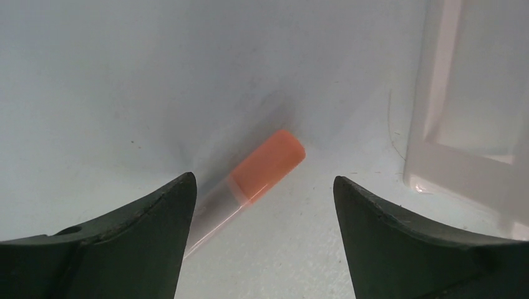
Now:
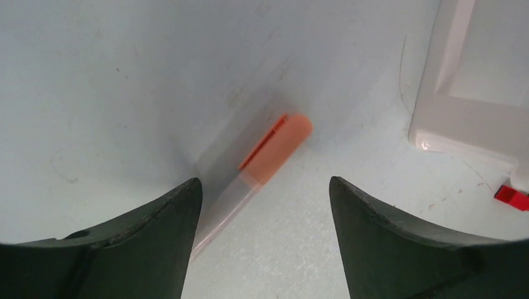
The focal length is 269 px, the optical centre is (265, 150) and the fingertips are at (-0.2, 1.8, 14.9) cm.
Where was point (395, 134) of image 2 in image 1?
[390, 177]
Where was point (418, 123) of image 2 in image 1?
[411, 166]
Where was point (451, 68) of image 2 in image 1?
[437, 118]
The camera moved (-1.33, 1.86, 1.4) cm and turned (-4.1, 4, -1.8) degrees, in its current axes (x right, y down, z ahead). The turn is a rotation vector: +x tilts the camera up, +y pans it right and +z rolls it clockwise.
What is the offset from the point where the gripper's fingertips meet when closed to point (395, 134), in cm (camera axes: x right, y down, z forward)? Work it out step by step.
In image 1: (390, 177)
Lens distortion: small
Without the rotation = (390, 177) rotated by (4.1, -4, 1.8) degrees = (367, 161)
Disparity in x = 367 - 395 = -28 px
Pixels from centre = 367 - 265 = 102 px
Depth = (focal length · move right - pixels from centre · move ahead) / disparity = (269 · (-1.33) - 102 · 1.4) / (-28) = (-357.77 - 142.8) / (-28) = -500.57 / (-28) = 17.9 cm
Right of the camera = (x - centre x) · depth / focal length = (395 - 265) · 17.9 / 269 = 8.7 cm
Down from the camera = (y - centre y) · depth / focal length = (134 - 150) · 17.9 / 269 = -1.1 cm
From the fingertips = (right, down, depth) - fingertips = (8.7, -1.1, 17.9) - (-0.2, 1.8, 14.9) = (8.9, -2.9, 3.0) cm
Between the fingers? no
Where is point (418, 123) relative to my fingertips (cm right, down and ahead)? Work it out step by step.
In image 1: (411, 166)
Lens distortion: small
Without the rotation = (411, 166) rotated by (4.1, -4, 1.8) degrees = (387, 151)
Disparity in x = 387 - 418 = -31 px
Pixels from centre = 387 - 265 = 122 px
Depth = (focal length · move right - pixels from centre · move ahead) / disparity = (269 · (-1.33) - 122 · 1.4) / (-31) = (-357.77 - 170.8) / (-31) = -528.57 / (-31) = 17.1 cm
Right of the camera = (x - centre x) · depth / focal length = (418 - 265) · 17.1 / 269 = 9.7 cm
Down from the camera = (y - centre y) · depth / focal length = (123 - 150) · 17.1 / 269 = -1.7 cm
From the fingertips = (right, down, depth) - fingertips = (9.7, -1.7, 17.1) - (-0.2, 1.8, 14.9) = (9.9, -3.5, 2.2) cm
Between the fingers? no
